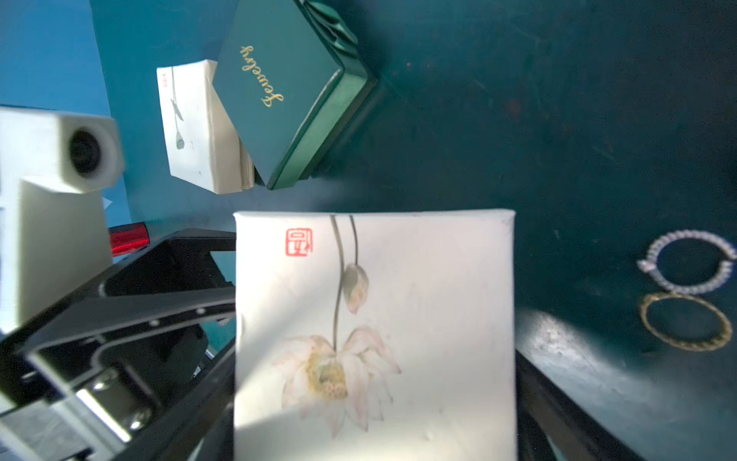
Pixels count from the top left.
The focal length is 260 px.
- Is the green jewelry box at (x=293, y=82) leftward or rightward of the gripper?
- left
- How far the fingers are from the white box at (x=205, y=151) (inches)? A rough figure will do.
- 7 in
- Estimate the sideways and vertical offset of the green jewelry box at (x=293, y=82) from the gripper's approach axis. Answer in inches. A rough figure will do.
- 2 in left, 4 in up
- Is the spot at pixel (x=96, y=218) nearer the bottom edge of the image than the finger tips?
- no
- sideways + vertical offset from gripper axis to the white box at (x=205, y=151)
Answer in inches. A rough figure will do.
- 5 in left, 2 in up
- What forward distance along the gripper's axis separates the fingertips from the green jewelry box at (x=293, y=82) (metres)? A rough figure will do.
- 0.08 m
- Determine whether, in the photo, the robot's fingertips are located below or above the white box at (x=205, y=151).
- below
